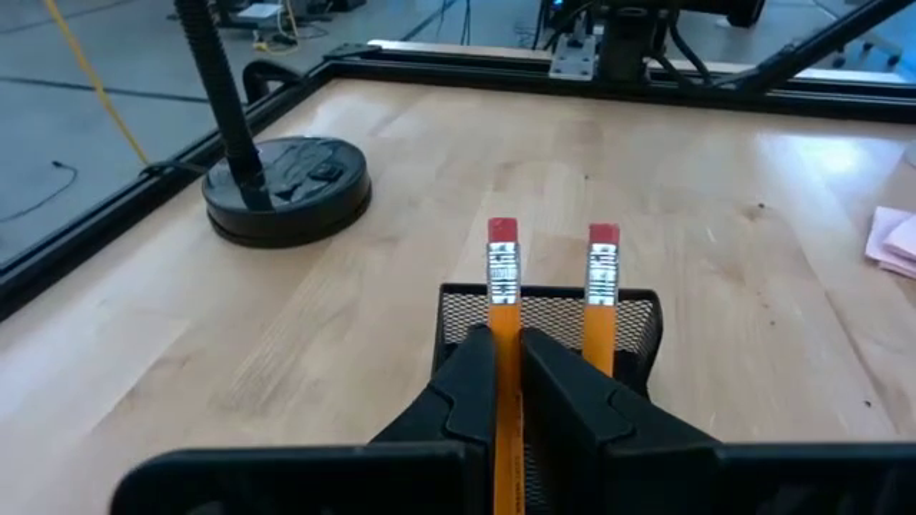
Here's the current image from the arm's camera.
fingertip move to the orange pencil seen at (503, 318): 0.0 inches left, then 0.2 inches up, then 0.1 inches forward
